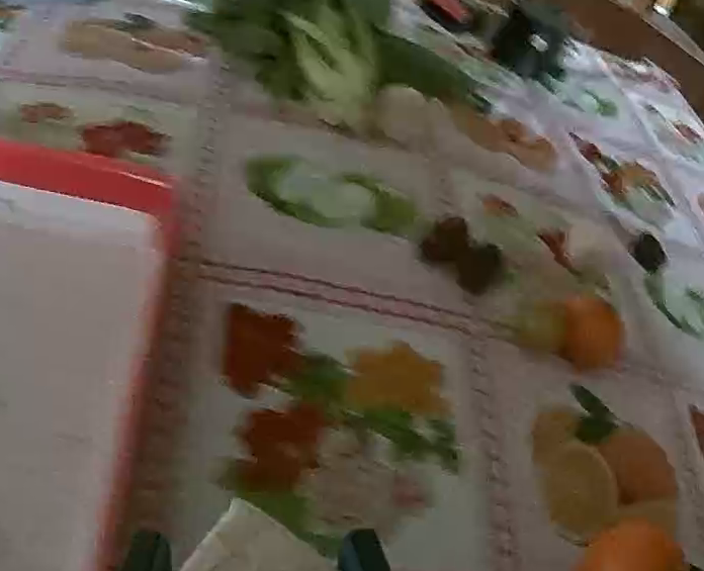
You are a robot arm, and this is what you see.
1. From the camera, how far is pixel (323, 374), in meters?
0.219 m, roughly.
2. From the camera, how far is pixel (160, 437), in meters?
0.181 m, roughly.
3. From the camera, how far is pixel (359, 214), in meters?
0.288 m, roughly.
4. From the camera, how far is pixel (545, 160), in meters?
0.406 m, roughly.
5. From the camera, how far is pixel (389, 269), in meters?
0.269 m, roughly.
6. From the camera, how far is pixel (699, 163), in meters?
0.521 m, roughly.
